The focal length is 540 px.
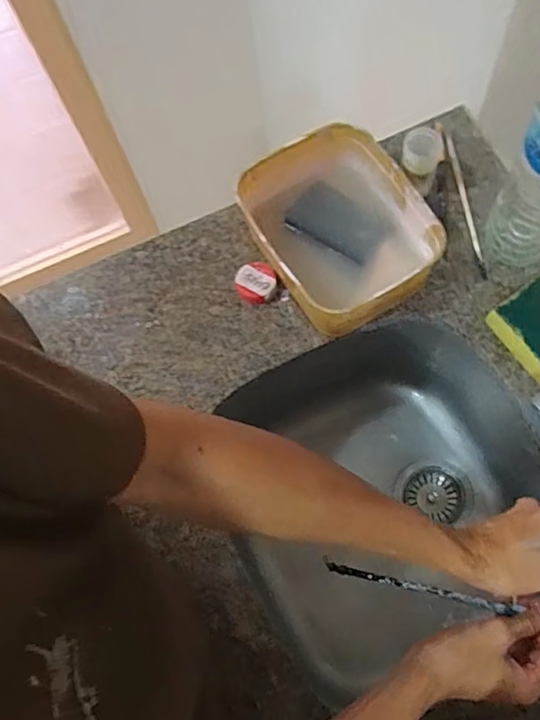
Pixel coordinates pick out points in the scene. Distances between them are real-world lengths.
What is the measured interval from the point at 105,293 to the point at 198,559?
311mm

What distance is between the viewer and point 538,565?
377 millimetres

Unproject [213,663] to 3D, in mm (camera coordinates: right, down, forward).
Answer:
(-53, 282, 465)

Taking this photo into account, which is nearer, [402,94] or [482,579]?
[482,579]

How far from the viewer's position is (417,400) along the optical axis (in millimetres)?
751

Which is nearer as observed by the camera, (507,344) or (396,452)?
(507,344)

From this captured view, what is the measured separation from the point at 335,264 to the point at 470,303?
15.6 centimetres

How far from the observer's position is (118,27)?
57.92 inches

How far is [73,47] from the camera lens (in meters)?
1.61

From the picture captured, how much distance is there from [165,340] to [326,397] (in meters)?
0.25

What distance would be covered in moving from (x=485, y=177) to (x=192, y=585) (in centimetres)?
56.1

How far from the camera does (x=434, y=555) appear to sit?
1.240 ft

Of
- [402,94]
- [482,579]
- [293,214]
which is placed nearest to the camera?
[482,579]

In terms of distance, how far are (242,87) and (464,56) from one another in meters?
0.55

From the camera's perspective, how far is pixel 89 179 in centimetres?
181.0

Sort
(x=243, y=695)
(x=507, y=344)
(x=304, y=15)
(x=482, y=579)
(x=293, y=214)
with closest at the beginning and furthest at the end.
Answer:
(x=482, y=579) < (x=243, y=695) < (x=507, y=344) < (x=293, y=214) < (x=304, y=15)

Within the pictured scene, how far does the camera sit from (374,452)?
2.461 ft

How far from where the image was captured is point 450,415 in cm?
74.7

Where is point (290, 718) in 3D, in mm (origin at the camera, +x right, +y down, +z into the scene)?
(17, 322, 431)

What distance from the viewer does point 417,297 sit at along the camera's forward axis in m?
0.61

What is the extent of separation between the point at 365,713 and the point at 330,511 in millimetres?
158

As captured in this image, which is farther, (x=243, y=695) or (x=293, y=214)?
(x=293, y=214)

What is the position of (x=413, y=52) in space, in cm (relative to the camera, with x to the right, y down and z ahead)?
(33.2, -65.5, 131.9)
